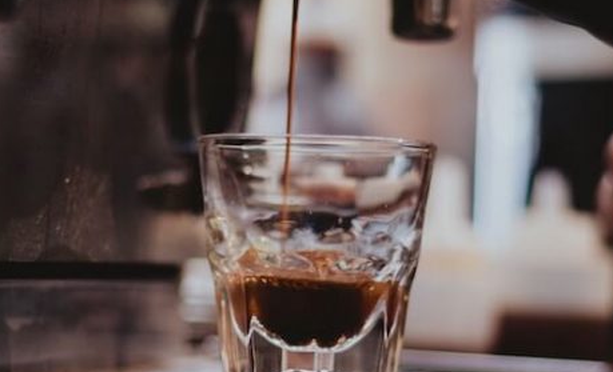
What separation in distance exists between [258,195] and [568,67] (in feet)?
4.87

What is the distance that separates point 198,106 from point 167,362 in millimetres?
135

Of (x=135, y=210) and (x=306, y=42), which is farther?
(x=306, y=42)

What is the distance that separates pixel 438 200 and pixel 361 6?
1295mm

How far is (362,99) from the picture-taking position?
2689 millimetres

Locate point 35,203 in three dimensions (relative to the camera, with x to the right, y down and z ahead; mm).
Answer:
(-118, 8, 638)

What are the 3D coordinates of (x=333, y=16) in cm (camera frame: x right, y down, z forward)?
(5, -30, 263)

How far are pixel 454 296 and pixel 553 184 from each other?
0.23 m

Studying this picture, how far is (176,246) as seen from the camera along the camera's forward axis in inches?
31.7

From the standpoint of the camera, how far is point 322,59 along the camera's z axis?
94.8 inches

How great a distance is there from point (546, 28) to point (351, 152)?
146cm

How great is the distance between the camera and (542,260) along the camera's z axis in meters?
1.24

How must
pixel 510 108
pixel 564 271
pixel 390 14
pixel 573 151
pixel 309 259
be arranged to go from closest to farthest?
pixel 309 259
pixel 390 14
pixel 564 271
pixel 573 151
pixel 510 108

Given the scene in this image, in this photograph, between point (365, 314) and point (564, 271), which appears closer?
point (365, 314)

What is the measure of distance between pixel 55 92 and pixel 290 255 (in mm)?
152

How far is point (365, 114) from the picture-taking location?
251 centimetres

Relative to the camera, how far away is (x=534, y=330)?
1.23 meters

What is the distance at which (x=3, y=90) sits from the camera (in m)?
0.62

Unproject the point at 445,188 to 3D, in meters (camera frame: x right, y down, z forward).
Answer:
(0.13, 0.00, 1.39)

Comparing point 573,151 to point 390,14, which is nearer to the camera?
point 390,14

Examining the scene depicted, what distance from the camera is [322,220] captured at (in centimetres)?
57

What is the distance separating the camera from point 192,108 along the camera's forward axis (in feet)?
2.51

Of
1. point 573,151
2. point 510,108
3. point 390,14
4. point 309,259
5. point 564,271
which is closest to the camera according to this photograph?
point 309,259
